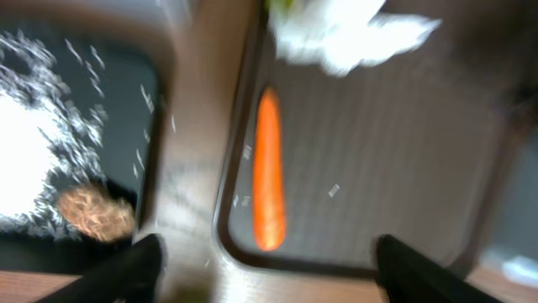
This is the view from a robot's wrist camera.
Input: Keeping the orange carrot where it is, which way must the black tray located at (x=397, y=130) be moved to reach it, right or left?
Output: left
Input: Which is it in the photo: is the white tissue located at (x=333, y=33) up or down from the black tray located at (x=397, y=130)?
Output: up
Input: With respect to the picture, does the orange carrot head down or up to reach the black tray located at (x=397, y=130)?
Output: up
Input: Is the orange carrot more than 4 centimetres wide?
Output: No.
